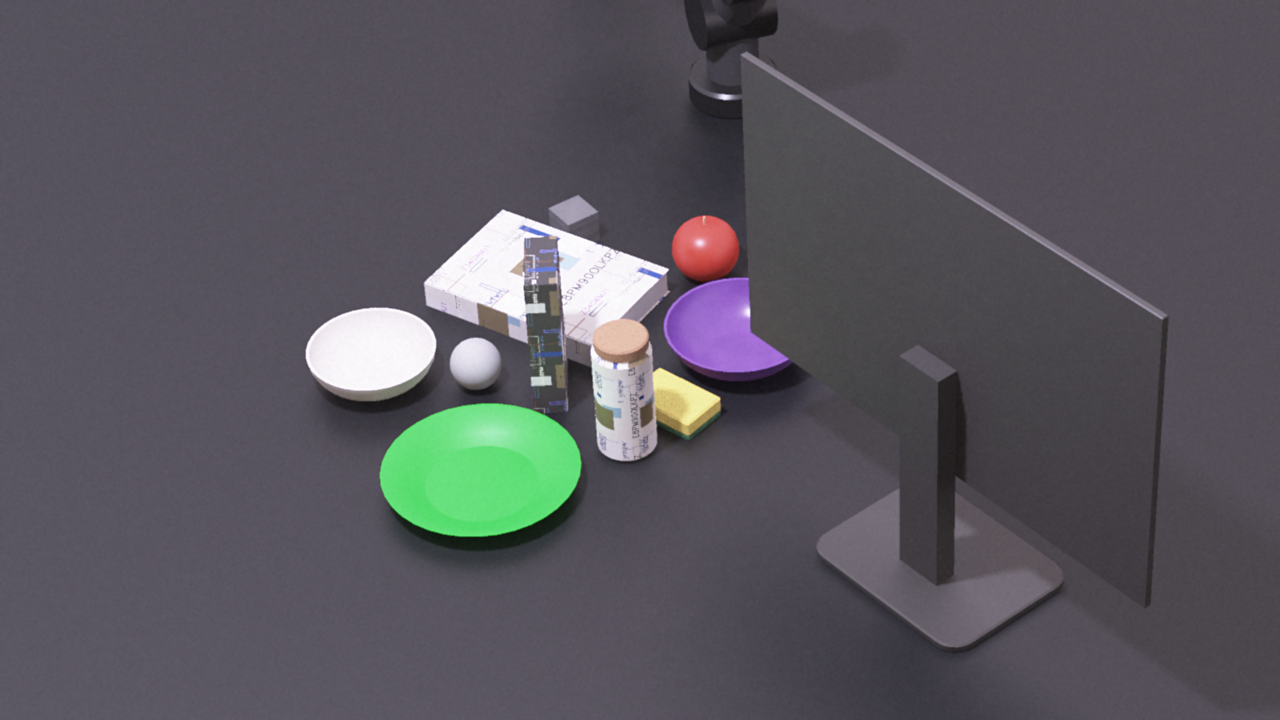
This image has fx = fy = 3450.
Q1. What's the depth of the cube seen at x=576, y=219 in this frame? Measure in centimetres. Format: JSON
A1. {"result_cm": 397}

Q2. Depth estimate for the bowl seen at x=371, y=353, please. Measure in centimetres. Format: JSON
A2. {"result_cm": 386}

Q3. Estimate, in the real 3D scene, the distance from the box seen at x=545, y=324 to the bowl seen at x=371, y=353. Measure in centimetres. Format: JSON
A3. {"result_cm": 26}

Q4. Could you work out the distance between the spot at x=909, y=78 and the monitor seen at x=953, y=368? Measure in centimetres. Format: JSON
A4. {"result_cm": 94}

Q5. does the camera sit more than 550 cm from the box seen at x=545, y=324
Format: JSON
A5. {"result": false}

Q6. Between the spot at x=842, y=558 and the cube seen at x=576, y=219, what's the distance? Measure in centimetres. Format: JSON
A6. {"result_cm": 62}

